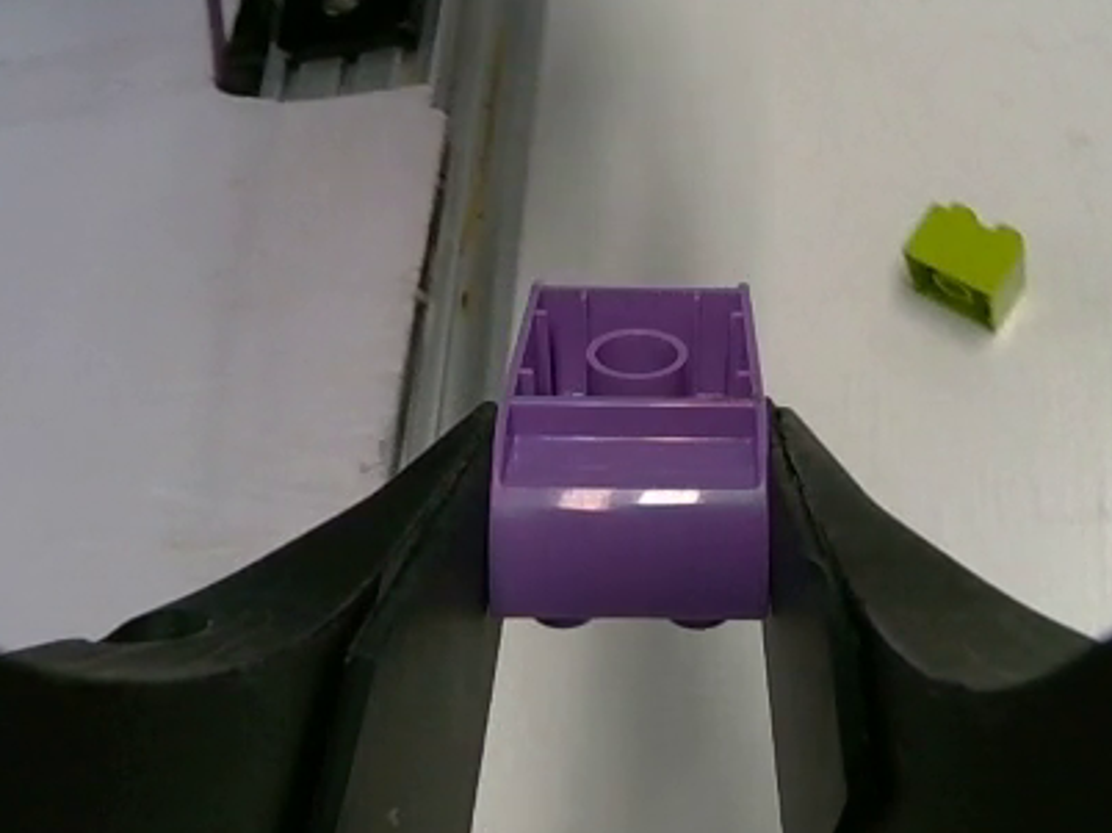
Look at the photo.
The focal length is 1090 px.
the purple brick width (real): 0.031 meters
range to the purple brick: 0.124 meters
